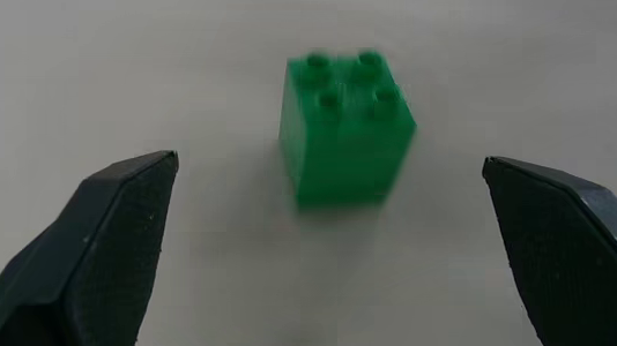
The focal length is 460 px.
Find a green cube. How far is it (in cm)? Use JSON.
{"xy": [348, 127], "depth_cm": 12.6}
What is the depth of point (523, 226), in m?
0.08
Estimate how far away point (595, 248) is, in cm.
6.4
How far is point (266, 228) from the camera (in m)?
0.14
